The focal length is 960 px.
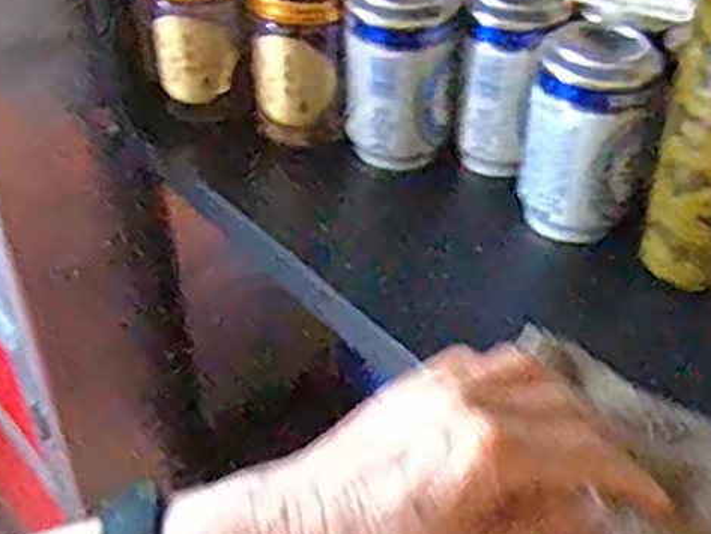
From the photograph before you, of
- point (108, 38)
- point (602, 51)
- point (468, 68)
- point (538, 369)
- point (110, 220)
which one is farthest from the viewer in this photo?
point (110, 220)

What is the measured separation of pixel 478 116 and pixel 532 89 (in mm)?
51

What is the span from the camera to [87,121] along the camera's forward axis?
2.215ft

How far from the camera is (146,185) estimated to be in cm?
73.0

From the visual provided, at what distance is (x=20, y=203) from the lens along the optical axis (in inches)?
27.47

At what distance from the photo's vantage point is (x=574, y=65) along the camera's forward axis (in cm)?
48.8

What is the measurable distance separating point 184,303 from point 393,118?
307 mm

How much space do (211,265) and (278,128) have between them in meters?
0.209

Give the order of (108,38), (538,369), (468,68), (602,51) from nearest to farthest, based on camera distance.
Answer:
(538,369) → (602,51) → (468,68) → (108,38)

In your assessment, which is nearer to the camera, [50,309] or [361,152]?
[361,152]

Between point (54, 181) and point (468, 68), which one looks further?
point (54, 181)

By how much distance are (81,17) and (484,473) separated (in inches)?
16.55

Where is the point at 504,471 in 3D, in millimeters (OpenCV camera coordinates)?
(56, 76, 354)

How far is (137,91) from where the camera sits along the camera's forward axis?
67.6cm

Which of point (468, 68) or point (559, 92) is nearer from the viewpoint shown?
point (559, 92)

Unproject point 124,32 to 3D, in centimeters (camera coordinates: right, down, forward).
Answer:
(-15.0, -15.4, 64.3)

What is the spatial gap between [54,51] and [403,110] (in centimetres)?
23.6

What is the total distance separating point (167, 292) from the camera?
31.24 inches

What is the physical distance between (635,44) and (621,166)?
0.065 m

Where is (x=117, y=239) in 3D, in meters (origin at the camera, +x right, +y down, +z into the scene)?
(-0.179, -0.021, 0.749)

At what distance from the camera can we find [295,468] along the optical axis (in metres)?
0.385

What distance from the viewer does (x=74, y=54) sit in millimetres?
640

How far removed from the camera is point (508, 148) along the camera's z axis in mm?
567
